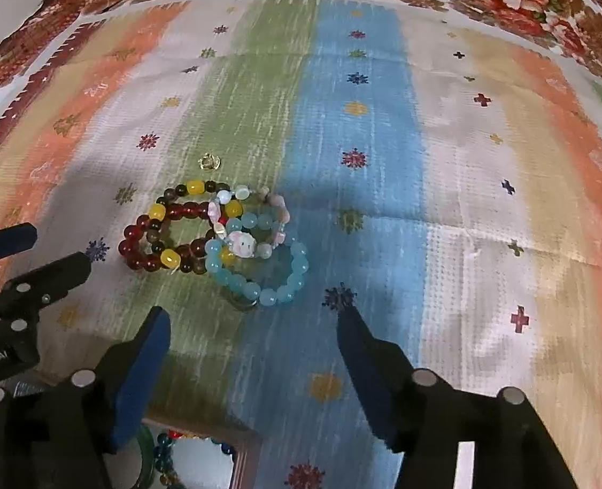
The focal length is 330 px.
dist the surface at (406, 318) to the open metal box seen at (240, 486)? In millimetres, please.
144 mm
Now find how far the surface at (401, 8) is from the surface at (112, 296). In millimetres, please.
550 mm
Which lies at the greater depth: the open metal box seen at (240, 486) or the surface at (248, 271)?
the surface at (248, 271)
